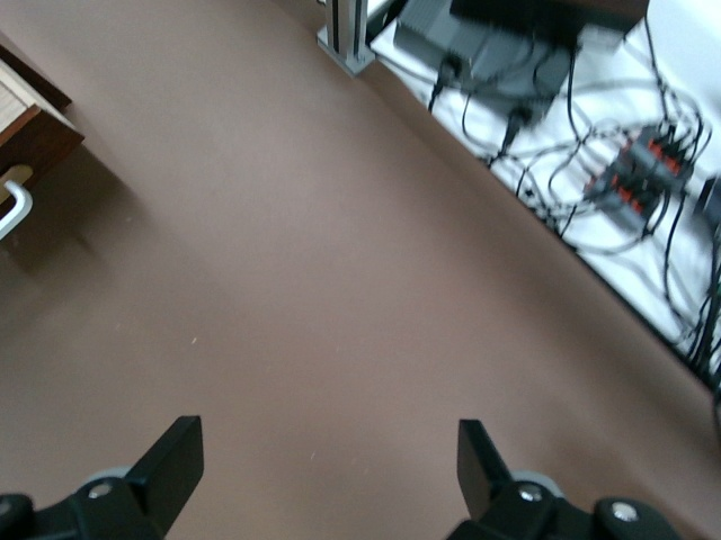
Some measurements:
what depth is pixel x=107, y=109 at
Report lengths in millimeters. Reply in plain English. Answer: The image puts pixel x=107, y=109 at a depth of 609 mm.
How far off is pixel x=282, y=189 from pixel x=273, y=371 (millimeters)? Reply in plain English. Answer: The estimated distance from pixel x=282, y=189 to pixel x=273, y=371 is 251 mm.
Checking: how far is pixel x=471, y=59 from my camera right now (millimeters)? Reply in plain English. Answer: Measured from the camera, pixel x=471, y=59 is 593 mm away.
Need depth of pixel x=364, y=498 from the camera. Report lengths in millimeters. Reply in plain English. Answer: Measured from the camera, pixel x=364, y=498 is 574 mm away.
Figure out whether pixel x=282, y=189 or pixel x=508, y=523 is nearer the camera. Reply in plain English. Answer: Between pixel x=508, y=523 and pixel x=282, y=189, the one more in the foreground is pixel x=508, y=523.
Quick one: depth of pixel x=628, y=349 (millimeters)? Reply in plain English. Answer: Measured from the camera, pixel x=628, y=349 is 611 mm away.
